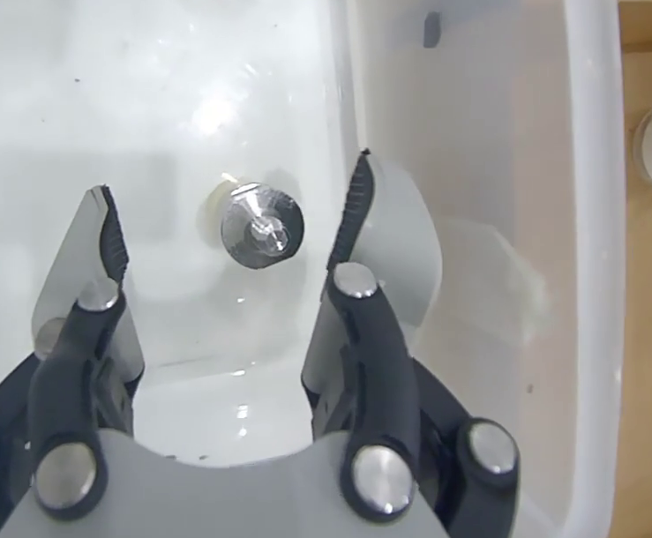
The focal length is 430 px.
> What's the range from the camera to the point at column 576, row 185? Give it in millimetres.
About 90 mm.
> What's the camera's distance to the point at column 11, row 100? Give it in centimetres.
About 12.7 cm.
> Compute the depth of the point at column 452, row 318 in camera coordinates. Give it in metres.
About 0.136 m.
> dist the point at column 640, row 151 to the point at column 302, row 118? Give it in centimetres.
About 16.8 cm.
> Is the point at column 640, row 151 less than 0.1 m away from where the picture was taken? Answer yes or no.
No.
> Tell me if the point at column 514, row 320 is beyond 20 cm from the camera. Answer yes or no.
No.
